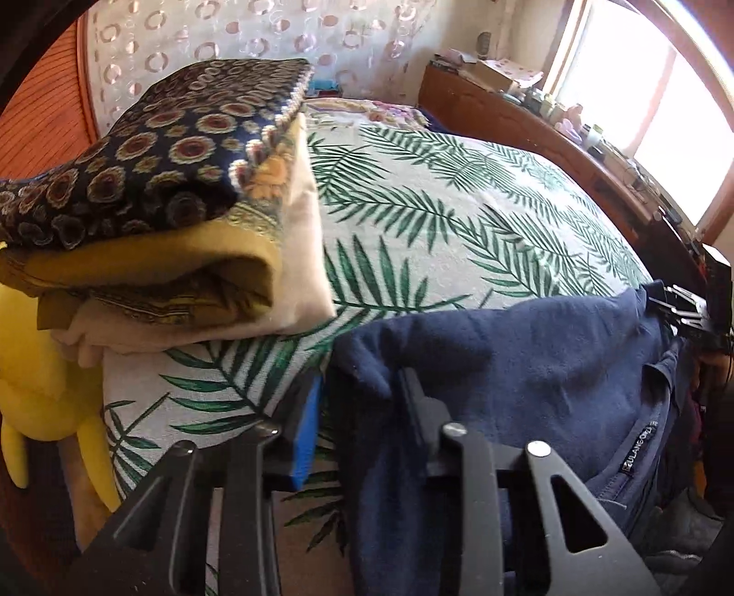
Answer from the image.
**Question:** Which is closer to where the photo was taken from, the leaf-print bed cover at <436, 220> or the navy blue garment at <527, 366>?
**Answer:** the navy blue garment

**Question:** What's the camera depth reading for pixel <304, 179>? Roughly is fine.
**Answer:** 173 millimetres

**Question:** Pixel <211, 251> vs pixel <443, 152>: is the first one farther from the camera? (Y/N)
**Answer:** N

